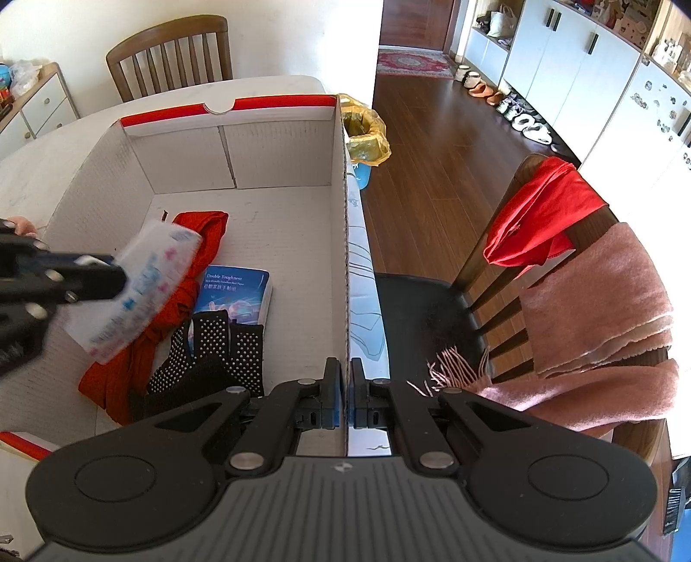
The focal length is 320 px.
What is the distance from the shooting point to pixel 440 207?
1258mm

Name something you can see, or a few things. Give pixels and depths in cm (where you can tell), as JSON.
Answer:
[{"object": "black dotted gloves", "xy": [216, 355], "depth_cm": 20.8}, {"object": "cardboard box", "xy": [186, 164], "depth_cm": 27.2}, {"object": "red scarf", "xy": [172, 312], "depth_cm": 21.8}, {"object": "blue book", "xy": [239, 294], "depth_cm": 23.2}, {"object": "patterned pack", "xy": [143, 285]}]

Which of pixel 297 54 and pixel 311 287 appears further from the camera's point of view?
pixel 297 54

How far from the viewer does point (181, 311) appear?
0.733ft

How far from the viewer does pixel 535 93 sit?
65.59 inches

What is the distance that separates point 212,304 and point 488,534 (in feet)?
0.756

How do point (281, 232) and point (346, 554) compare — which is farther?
point (281, 232)

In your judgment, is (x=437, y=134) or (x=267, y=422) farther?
(x=437, y=134)

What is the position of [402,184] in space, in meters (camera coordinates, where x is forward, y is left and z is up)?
(1.317, -0.237, 0.492)

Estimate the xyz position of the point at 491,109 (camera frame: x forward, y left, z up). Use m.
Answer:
(1.659, -0.929, 1.216)

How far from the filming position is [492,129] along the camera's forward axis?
1.538 m

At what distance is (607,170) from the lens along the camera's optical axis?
1208 mm

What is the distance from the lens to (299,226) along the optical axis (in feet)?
0.934

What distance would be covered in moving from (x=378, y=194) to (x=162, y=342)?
1194 mm

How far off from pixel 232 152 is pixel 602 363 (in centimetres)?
42.1

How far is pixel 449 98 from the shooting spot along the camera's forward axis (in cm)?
168.9

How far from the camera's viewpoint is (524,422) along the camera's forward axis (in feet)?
0.222

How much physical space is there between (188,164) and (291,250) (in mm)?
145
